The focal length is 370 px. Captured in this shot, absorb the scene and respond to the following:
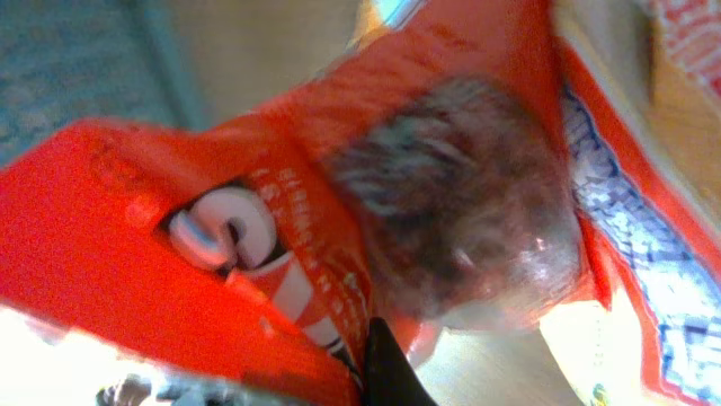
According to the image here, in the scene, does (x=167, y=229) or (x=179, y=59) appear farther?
(x=179, y=59)

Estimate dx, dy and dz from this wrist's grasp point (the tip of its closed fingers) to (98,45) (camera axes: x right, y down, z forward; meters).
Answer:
(-0.272, -0.199, 0.286)

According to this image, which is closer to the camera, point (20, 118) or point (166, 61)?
point (20, 118)

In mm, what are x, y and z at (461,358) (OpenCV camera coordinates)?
(65, 98, 229)

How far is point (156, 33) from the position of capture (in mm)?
419

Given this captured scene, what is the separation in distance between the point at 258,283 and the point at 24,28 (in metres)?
0.436

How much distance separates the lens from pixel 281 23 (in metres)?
0.221

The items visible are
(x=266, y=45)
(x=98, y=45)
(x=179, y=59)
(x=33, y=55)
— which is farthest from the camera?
(x=179, y=59)

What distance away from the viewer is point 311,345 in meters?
0.069

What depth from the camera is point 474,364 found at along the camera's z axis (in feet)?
0.718

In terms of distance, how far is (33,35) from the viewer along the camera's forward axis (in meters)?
0.345

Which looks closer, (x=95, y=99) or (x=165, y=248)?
(x=165, y=248)

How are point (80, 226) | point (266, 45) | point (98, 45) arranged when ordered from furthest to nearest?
1. point (98, 45)
2. point (266, 45)
3. point (80, 226)

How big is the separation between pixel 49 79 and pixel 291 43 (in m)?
0.301

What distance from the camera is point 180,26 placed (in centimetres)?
37.9

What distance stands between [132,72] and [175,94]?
51 mm

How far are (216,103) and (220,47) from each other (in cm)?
9.0

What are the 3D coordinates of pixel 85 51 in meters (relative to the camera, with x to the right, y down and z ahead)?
(-0.281, -0.155, 0.373)

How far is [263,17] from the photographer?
0.772ft

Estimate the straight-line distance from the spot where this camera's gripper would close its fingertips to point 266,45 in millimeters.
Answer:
218

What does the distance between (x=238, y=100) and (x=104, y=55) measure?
17.6cm

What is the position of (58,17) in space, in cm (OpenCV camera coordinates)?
(-29.2, -18.0, 35.4)

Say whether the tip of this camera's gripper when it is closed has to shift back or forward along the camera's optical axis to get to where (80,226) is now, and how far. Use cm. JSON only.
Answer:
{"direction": "back", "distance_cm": 3.5}

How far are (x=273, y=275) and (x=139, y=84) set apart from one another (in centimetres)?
44.4

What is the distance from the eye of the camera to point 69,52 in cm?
36.5

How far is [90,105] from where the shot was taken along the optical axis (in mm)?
391
